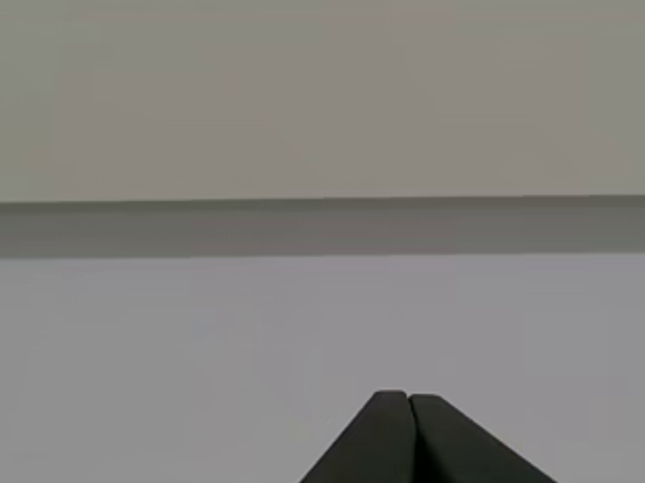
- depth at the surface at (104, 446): 49.5 centimetres.
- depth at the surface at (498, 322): 46.9 centimetres.
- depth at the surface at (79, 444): 49.5 centimetres.
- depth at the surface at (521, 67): 39.9 centimetres.
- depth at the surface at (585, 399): 47.5 centimetres.
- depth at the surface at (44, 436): 49.5 centimetres.
